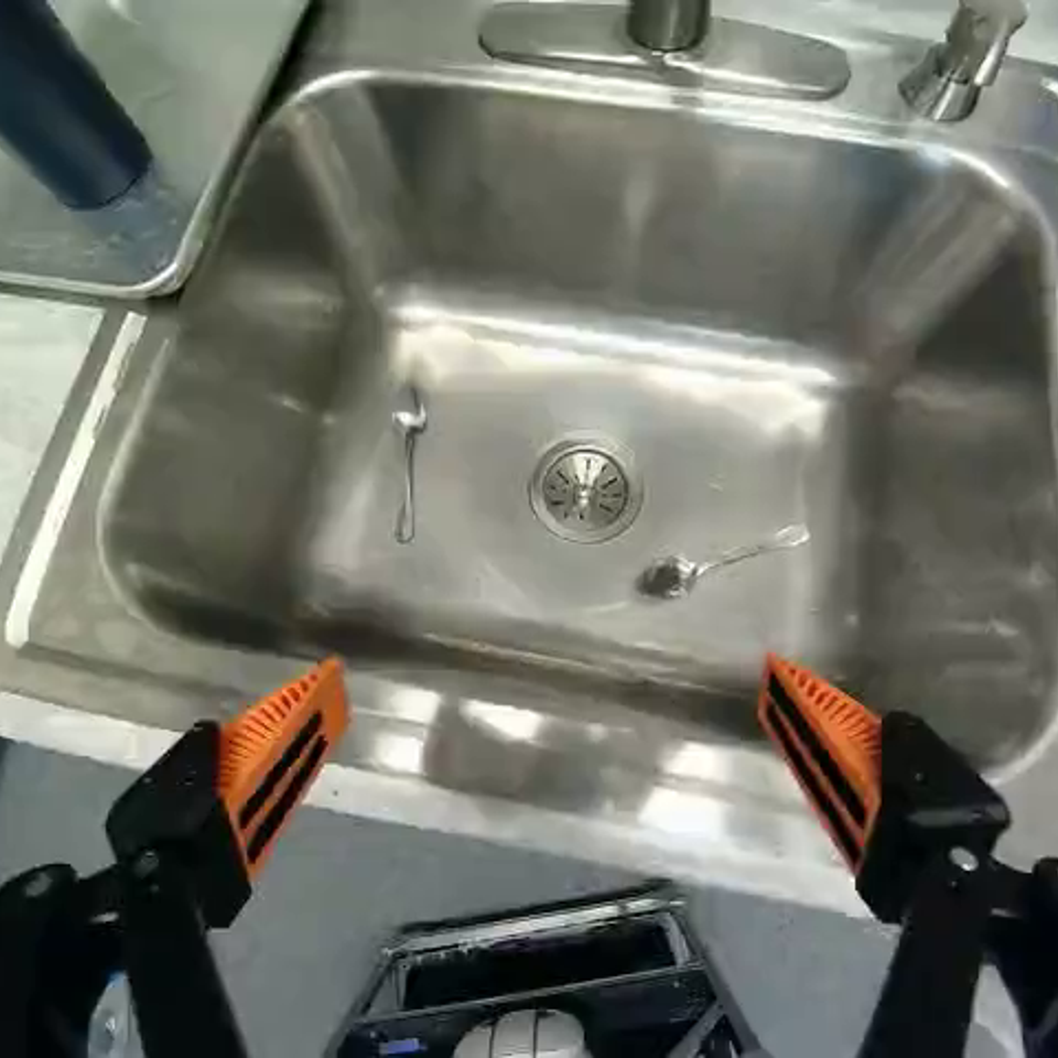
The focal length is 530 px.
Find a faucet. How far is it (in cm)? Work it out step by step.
Position in the image: (957, 67)
Edges: (946, 39), (995, 77)
Size in the image = sqrt((995 - 946)^2 + (77 - 39)^2) = 62 px
Actual size ≈ 3.9 cm
Depth = focal length * actual size / size in the image = 530 * 3.9 / 62 = 33.3 cm
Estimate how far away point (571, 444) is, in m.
0.529
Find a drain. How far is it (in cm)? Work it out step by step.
Position in the image: (585, 494)
Edges: (530, 491), (640, 491)
Size in the image = 640 - 530 = 110 px
Actual size ≈ 10.7 cm
Depth = focal length * actual size / size in the image = 530 * 10.7 / 110 = 51.6 cm
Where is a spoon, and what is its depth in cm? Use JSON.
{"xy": [673, 574], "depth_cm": 48.9}
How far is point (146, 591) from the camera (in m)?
0.304
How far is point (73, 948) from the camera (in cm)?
10.0
